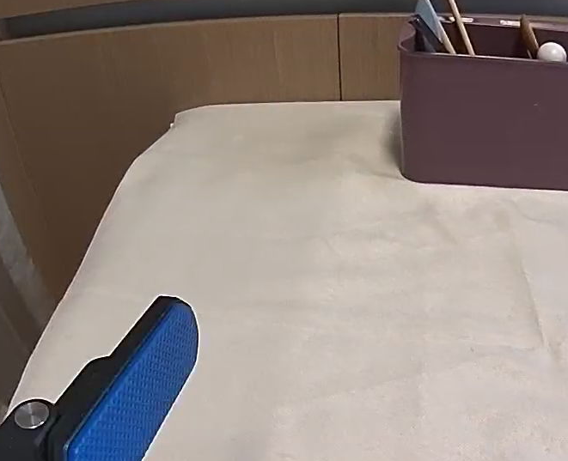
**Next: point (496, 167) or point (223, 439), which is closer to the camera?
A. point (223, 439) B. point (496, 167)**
A

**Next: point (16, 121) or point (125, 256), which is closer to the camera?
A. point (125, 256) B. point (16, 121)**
A

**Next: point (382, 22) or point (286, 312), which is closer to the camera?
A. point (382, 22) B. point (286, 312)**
B

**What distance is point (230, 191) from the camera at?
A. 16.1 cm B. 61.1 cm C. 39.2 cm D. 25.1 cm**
C

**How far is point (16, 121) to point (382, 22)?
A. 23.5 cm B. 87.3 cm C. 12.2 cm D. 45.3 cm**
D

